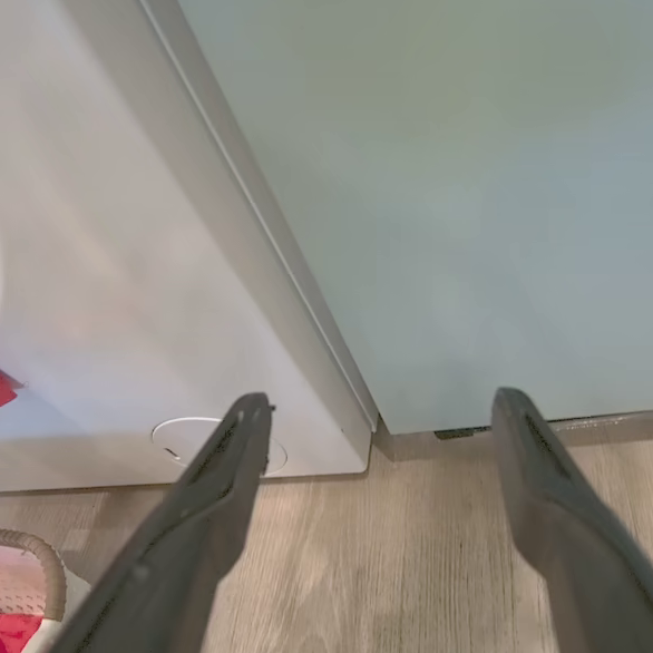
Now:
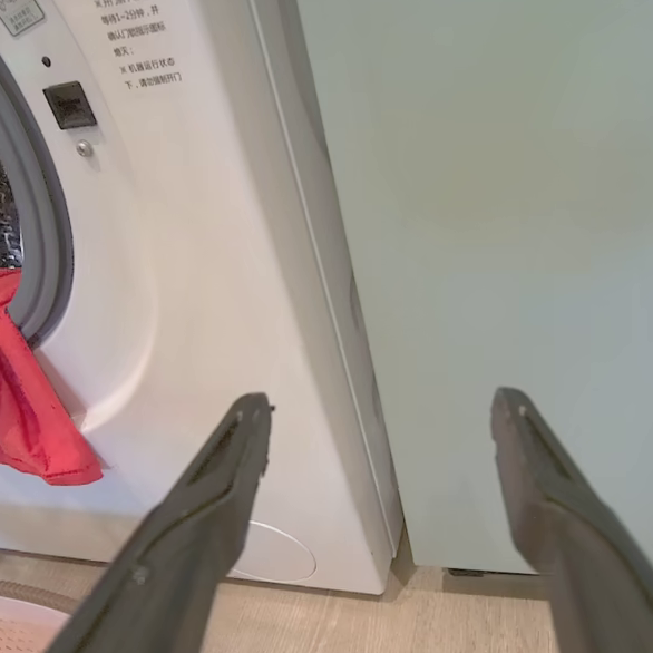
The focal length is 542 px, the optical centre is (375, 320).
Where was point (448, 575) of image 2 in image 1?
[435, 439]
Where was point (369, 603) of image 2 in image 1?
[355, 482]
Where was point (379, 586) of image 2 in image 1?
[361, 464]
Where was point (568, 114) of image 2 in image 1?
out of view
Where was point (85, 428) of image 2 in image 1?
out of view
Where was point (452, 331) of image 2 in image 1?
[361, 121]
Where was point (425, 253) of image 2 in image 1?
out of view
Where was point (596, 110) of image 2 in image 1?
out of view
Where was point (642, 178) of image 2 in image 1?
out of view
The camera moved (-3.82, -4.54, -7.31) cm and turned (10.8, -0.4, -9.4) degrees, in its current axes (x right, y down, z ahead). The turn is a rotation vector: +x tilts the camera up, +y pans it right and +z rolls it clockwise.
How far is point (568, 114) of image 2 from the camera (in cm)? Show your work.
Match in image 1: out of view, so can't triangulate
Depth by eye: about 22.8 cm
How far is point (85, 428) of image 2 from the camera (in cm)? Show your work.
Match in image 1: out of view, so can't triangulate
Depth by eye: about 43.1 cm
